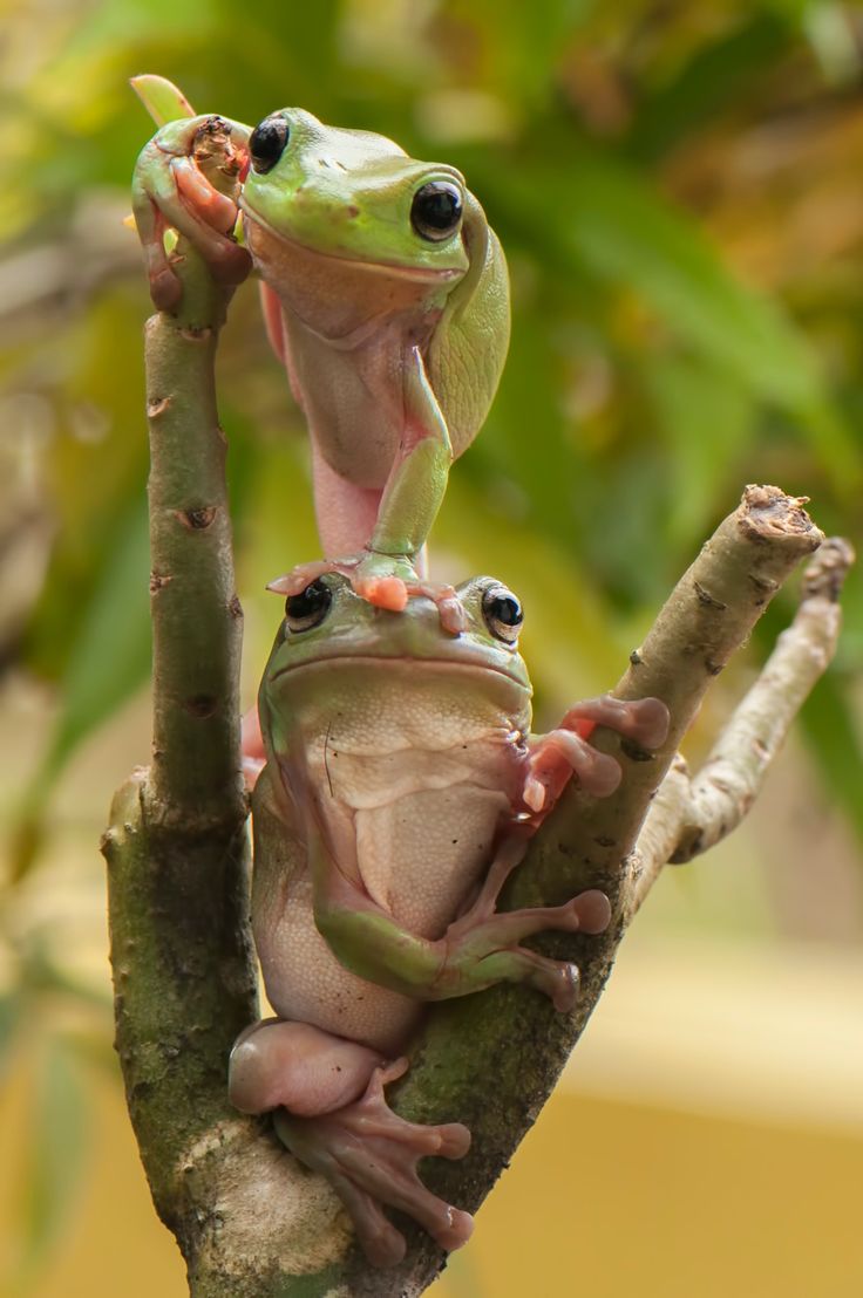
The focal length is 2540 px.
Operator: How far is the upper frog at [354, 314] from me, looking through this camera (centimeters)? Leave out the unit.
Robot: 28.9
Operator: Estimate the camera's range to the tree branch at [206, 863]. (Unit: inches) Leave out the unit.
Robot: 11.5
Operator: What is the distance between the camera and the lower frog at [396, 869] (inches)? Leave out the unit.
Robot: 11.4
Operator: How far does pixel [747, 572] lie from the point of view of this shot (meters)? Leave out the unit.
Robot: 0.261
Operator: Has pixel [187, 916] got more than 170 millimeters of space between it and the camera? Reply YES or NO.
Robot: YES.
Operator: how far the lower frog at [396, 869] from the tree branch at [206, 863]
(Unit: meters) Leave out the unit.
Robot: 0.022
